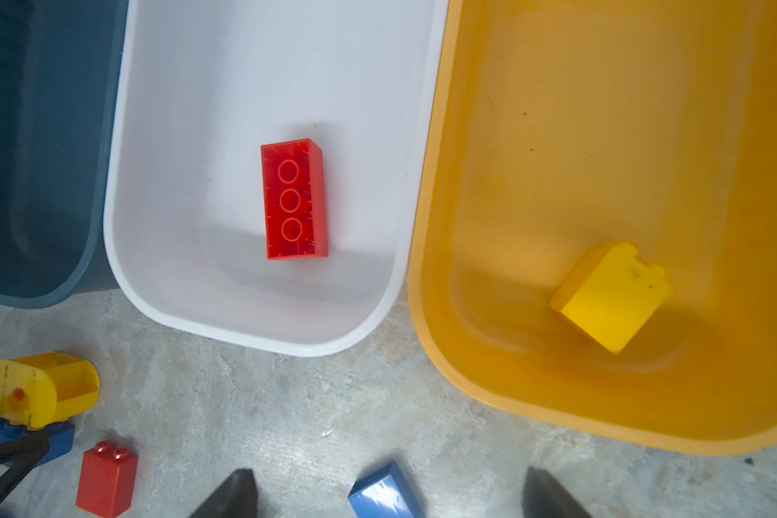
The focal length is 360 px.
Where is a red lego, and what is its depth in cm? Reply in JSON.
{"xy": [292, 162], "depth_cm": 21.3}
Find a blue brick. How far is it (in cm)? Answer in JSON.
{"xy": [382, 499], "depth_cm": 21.5}
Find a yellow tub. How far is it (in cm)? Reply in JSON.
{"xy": [674, 105], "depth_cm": 19.3}
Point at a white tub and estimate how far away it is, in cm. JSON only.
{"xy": [274, 49], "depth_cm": 23.7}
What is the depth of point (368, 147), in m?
0.226
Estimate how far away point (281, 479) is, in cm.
24.5
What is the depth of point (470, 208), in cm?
21.3
